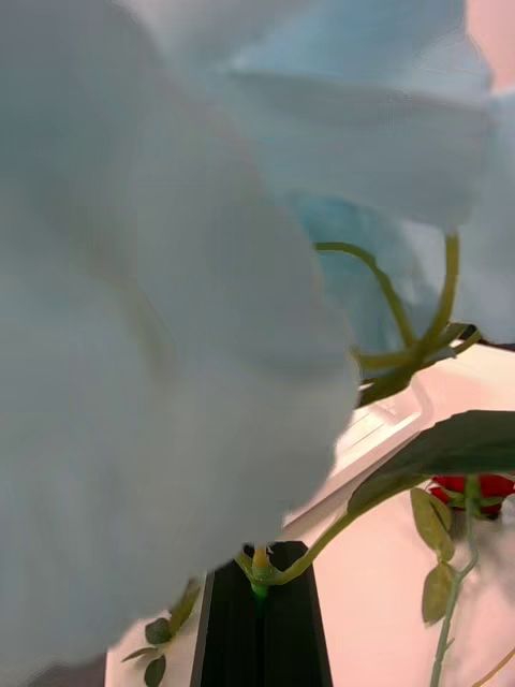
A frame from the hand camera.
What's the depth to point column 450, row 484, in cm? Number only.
44.3
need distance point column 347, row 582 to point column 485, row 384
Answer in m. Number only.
0.354
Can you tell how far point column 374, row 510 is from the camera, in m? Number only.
0.526
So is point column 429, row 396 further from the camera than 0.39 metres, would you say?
Yes
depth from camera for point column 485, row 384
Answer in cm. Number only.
62.1
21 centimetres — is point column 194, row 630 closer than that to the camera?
No
